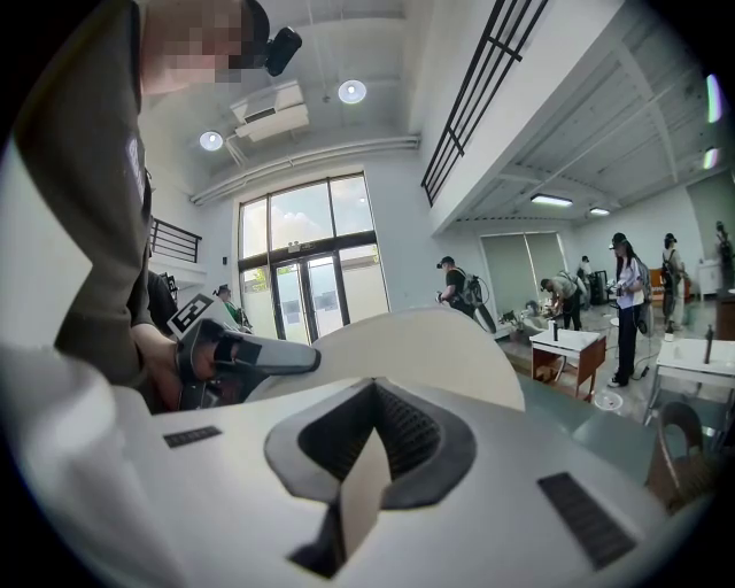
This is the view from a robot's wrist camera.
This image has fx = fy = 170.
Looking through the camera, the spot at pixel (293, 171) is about 3.47 m away.
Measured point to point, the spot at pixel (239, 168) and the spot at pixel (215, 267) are 2.57 m apart.
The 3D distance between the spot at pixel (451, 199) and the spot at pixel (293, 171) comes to 3.61 m.
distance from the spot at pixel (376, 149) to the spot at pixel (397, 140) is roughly 0.55 m
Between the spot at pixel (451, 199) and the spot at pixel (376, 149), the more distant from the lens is the spot at pixel (376, 149).
